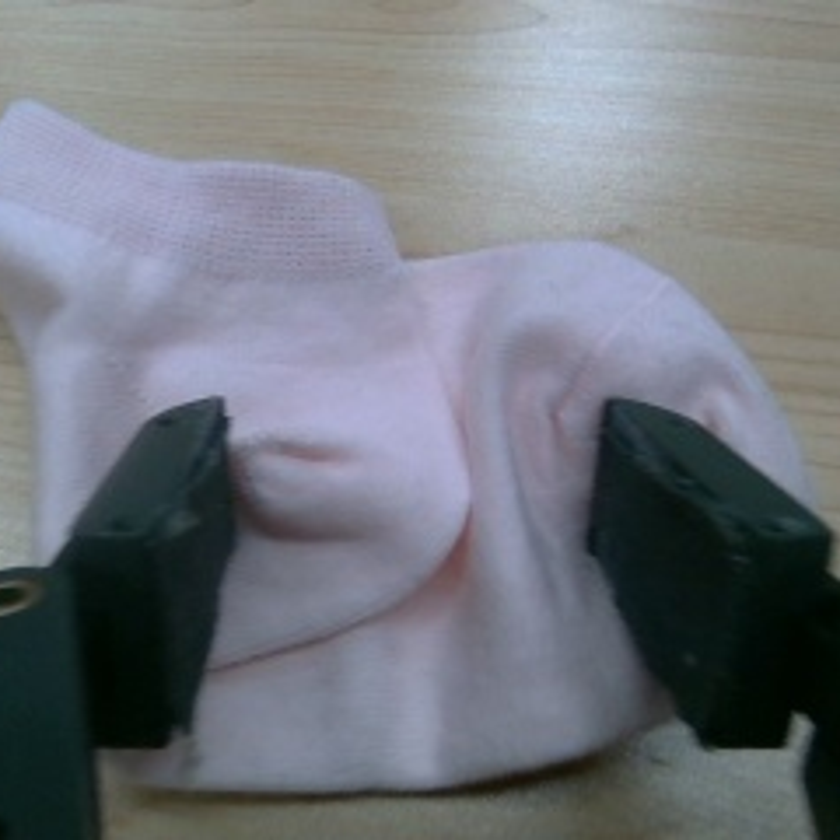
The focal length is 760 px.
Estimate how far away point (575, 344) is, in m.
0.096
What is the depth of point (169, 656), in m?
0.069
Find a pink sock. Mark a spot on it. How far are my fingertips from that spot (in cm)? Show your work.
Where the fingertips would meet: at (412, 463), depth ≈ 11.2 cm
Pink sock: at (421, 663), depth ≈ 8.6 cm
Forward = object depth − fingertip depth = 8.6 − 11.2 = -2.6 cm
Right of the fingertips ≈ -0.1 cm
Down from the fingertips ≈ 2.1 cm
Total distance = √(forward² + right² + down²) = √((-2.6)² + (-0.1)² + 2.1²) = 3.3 cm
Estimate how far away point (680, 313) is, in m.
0.099
